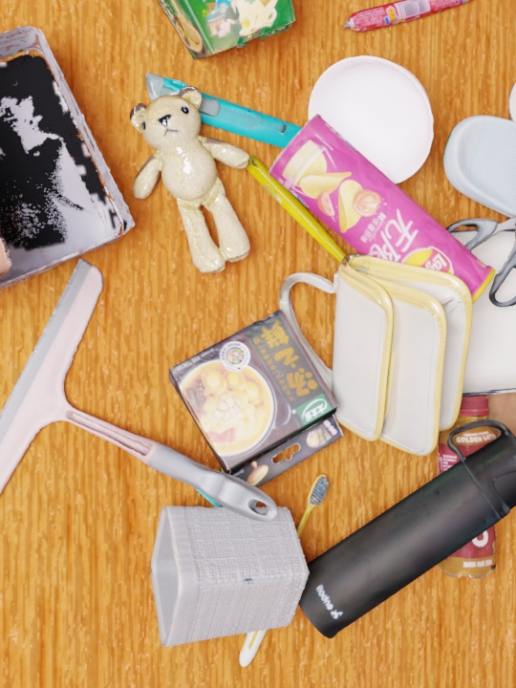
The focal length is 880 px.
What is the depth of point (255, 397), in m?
0.750
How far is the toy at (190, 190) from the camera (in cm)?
75.0
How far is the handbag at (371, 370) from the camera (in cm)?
77.8
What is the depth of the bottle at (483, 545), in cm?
85.6
